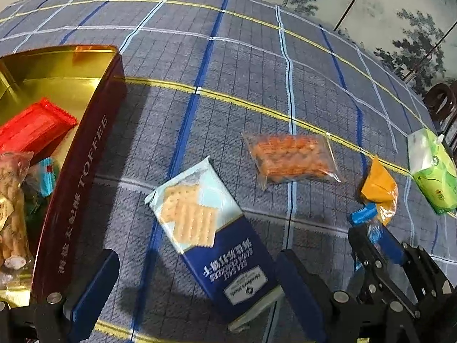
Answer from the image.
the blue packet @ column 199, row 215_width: 2.1 inches
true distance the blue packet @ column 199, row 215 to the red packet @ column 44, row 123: 6.2 inches
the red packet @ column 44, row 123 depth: 6.1 inches
